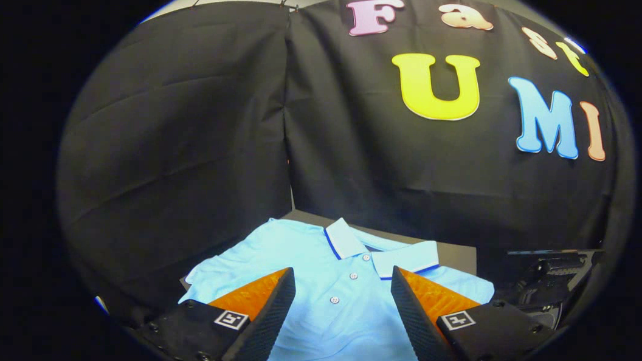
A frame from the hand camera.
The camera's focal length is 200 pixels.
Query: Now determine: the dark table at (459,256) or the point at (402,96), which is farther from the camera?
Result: the point at (402,96)
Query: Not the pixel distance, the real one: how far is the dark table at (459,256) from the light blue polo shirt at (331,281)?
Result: approx. 195 mm
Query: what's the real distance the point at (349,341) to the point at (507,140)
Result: approx. 755 mm
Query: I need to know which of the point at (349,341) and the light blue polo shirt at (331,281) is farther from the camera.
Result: the light blue polo shirt at (331,281)
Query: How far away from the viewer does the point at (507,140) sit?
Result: approx. 435 mm
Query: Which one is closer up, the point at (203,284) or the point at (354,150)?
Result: the point at (203,284)
